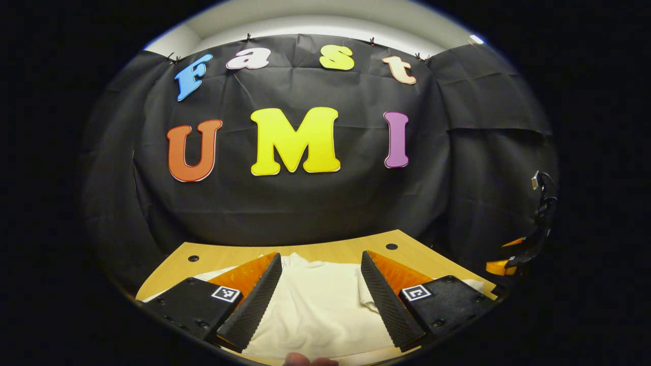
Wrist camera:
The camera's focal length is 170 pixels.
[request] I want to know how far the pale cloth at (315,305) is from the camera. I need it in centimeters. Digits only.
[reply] 28.5
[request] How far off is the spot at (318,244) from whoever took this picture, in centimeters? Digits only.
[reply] 64.4
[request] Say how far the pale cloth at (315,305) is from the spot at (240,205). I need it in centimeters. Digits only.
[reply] 48.7
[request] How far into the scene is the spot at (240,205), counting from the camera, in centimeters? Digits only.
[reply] 58.0
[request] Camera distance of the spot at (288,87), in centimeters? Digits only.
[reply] 55.9
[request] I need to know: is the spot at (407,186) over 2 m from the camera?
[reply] no
